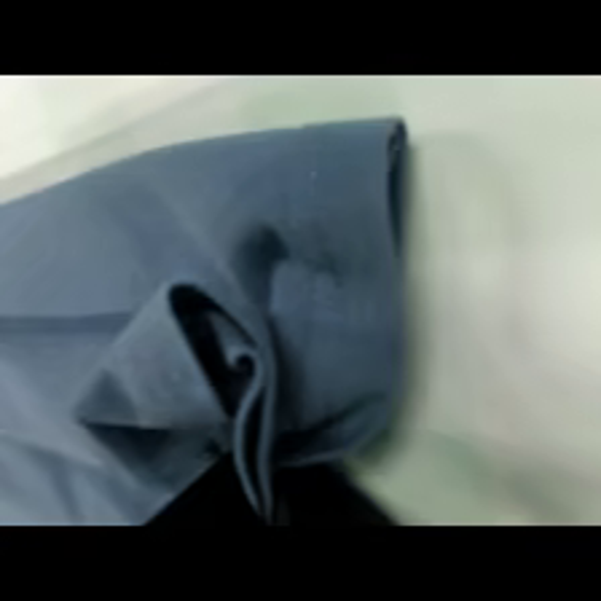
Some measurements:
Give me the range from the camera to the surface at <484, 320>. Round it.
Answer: 13 cm
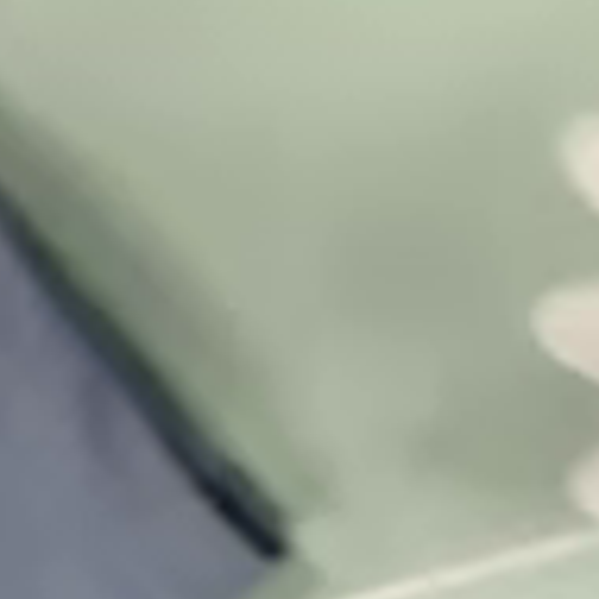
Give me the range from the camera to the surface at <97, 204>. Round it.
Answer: 21 cm
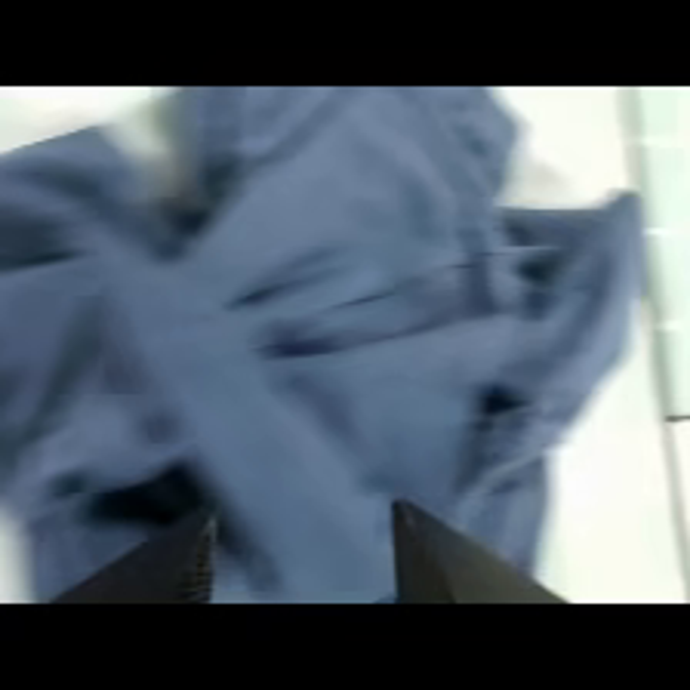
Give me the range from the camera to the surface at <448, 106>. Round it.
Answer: 34 cm
